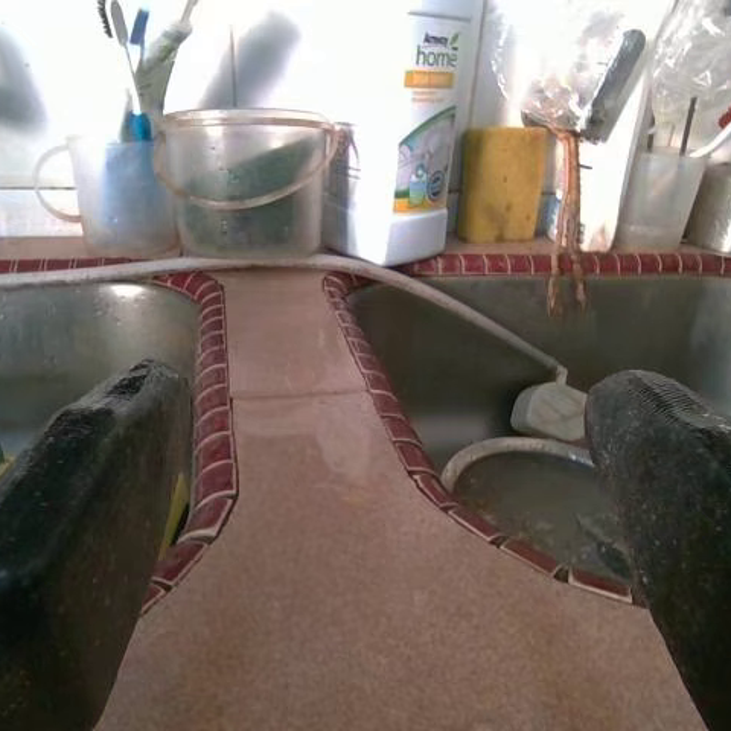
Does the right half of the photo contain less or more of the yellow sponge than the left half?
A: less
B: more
B
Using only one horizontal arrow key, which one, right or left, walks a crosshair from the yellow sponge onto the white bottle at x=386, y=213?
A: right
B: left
B
